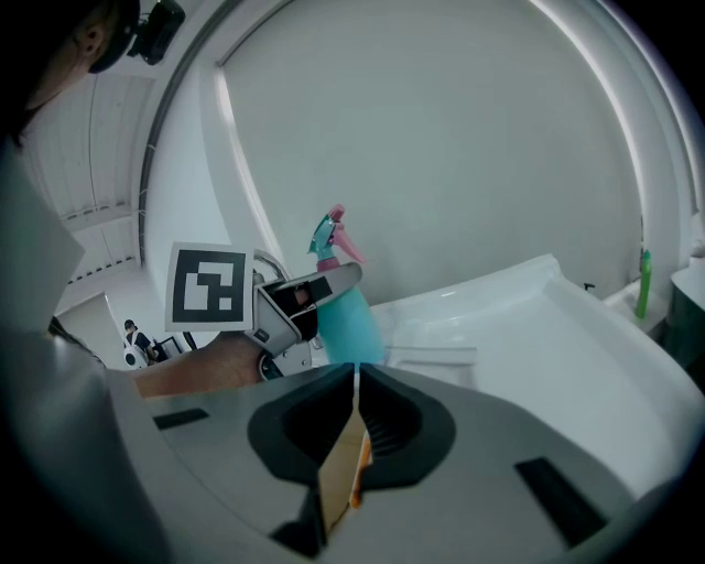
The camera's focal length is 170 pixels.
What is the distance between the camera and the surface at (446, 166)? Close to 36.9 centimeters.
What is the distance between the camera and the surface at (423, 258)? Close to 47.8 centimeters.
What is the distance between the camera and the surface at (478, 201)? Close to 36.9 centimeters.
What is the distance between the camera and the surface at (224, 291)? Close to 10.0 centimeters.
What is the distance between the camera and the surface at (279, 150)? Close to 51.1 centimeters.
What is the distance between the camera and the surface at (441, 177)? Close to 38.5 centimeters.
